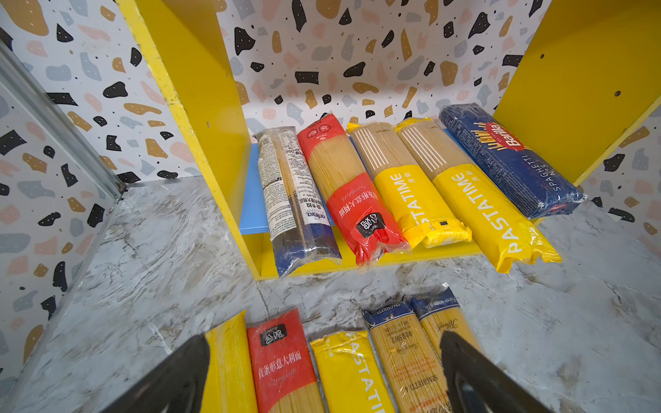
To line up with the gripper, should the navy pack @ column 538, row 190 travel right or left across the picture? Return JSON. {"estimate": "left"}
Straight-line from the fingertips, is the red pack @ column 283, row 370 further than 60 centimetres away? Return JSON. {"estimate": false}
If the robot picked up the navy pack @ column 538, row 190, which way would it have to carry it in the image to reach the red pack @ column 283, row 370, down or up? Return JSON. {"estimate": "down"}
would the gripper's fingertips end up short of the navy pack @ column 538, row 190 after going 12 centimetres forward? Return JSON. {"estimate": true}
